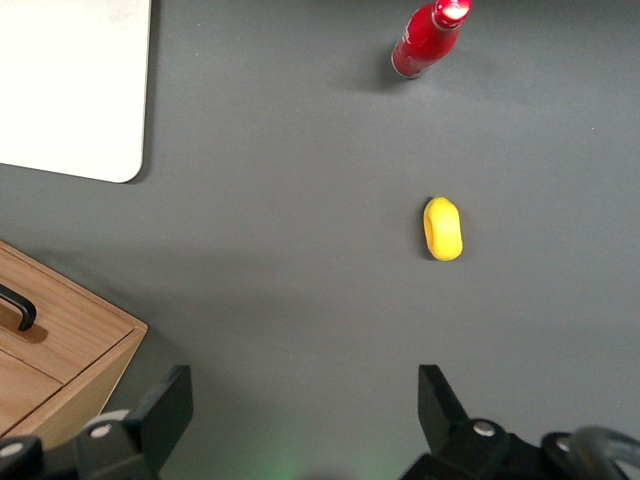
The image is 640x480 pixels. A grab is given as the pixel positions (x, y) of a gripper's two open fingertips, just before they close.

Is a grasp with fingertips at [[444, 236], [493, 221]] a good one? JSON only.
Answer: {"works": false, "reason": "finger_hits_object"}

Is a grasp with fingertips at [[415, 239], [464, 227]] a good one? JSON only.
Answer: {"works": true}

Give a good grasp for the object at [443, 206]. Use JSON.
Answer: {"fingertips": [[417, 230], [461, 224]]}

